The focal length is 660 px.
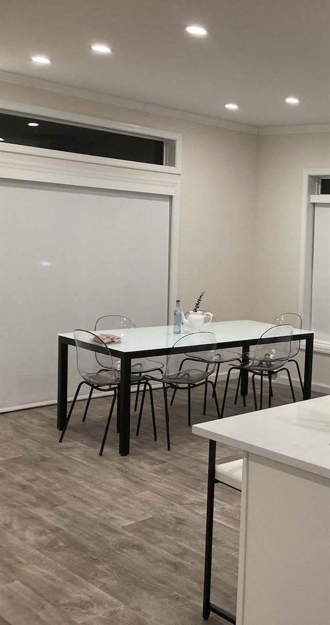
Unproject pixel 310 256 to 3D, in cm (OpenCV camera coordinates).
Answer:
(160, -62, 728)

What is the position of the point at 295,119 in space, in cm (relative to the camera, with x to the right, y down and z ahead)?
(134, -198, 678)

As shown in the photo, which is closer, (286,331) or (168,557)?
(168,557)

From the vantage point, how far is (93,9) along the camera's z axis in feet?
11.9

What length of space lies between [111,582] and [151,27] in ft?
10.0

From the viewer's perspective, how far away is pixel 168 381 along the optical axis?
4.91 meters

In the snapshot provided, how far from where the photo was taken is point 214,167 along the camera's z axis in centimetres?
716

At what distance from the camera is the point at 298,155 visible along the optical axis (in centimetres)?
717

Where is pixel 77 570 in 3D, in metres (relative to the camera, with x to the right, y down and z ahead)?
(-0.40, 1.17, 3.00)

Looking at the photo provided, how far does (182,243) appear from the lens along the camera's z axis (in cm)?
693

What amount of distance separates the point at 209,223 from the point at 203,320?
1.76 meters

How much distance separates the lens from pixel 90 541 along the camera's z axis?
330 cm

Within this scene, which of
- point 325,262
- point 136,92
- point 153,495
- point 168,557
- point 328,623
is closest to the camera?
point 328,623

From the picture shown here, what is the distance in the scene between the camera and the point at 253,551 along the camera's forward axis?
90.3 inches

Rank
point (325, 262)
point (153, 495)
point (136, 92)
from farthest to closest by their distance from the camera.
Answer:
point (325, 262)
point (136, 92)
point (153, 495)

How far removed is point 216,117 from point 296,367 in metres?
2.77

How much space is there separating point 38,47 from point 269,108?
2582 mm

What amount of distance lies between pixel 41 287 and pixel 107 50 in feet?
7.15

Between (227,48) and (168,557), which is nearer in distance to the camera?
(168,557)

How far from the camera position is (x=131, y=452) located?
4723 millimetres

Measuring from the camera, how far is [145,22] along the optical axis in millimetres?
3824

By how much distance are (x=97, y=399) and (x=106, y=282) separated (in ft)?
3.68

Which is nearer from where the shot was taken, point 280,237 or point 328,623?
point 328,623
